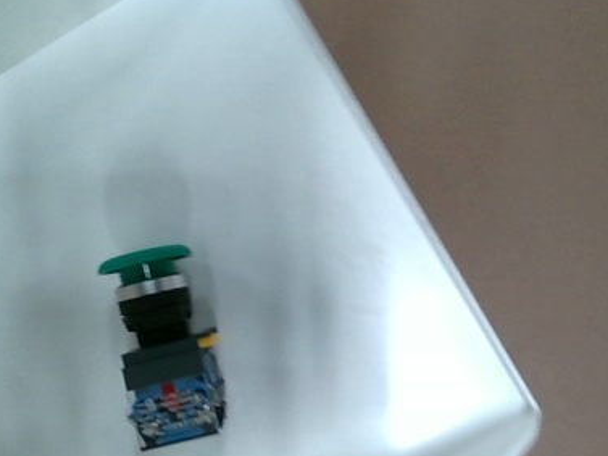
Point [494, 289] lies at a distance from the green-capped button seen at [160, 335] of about 17 centimeters.
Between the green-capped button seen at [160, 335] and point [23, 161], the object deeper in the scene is point [23, 161].
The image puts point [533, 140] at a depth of 32 centimeters.
